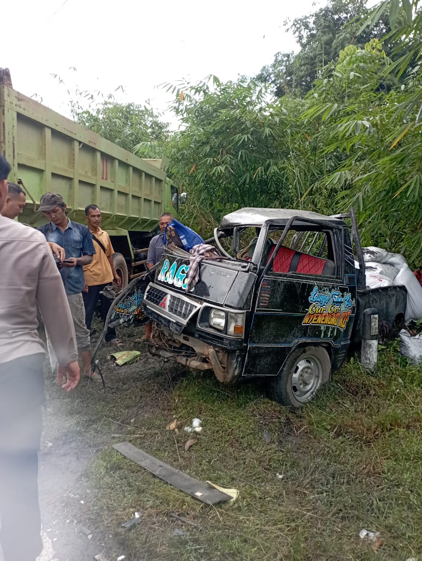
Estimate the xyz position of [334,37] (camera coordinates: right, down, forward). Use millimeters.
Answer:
(4939, -9729, 17125)

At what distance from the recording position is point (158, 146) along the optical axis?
424 inches

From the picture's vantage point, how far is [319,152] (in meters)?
7.46

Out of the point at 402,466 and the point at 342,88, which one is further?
the point at 342,88

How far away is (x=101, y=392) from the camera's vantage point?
4.20 meters

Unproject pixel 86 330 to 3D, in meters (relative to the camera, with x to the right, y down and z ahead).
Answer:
(-1.25, 0.50, 4.28)

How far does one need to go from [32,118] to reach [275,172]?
4.88 meters

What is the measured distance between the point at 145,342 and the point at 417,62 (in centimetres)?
410

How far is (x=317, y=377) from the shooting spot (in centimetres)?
404

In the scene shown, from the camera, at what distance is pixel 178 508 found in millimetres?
2596

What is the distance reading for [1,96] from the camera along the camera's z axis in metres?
4.16

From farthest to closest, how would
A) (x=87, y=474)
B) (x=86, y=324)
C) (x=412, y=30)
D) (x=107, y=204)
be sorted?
(x=107, y=204) > (x=86, y=324) > (x=412, y=30) > (x=87, y=474)

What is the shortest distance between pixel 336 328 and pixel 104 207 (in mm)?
4084

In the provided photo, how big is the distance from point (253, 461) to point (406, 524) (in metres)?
1.03

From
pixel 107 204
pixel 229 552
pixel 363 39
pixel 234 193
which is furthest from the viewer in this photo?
pixel 363 39

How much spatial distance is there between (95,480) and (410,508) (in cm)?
200

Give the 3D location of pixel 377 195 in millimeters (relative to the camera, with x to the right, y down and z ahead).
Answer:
(2058, -1050, 5281)

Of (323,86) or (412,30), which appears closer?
(412,30)

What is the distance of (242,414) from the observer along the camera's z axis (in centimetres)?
362

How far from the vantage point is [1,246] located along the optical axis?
1.66 meters

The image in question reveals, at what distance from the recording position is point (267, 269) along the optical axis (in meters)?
3.54

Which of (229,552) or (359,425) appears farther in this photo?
(359,425)

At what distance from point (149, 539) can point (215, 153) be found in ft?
24.3
